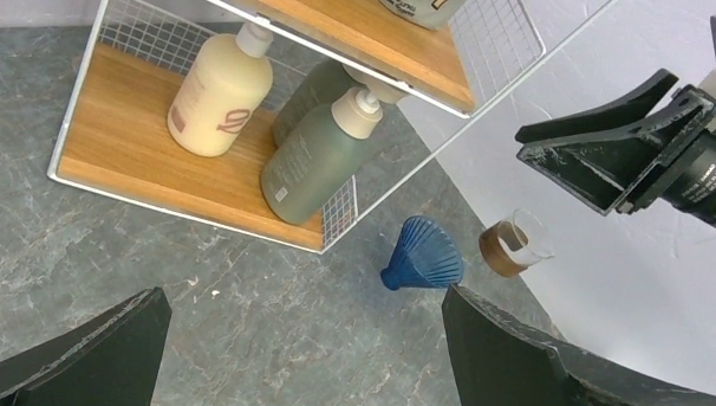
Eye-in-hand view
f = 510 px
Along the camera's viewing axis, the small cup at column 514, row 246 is 67 cm out.
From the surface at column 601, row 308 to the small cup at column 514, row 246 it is 27 cm.
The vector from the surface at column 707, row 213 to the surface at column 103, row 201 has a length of 51 cm.
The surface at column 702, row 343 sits 77 cm from the camera.
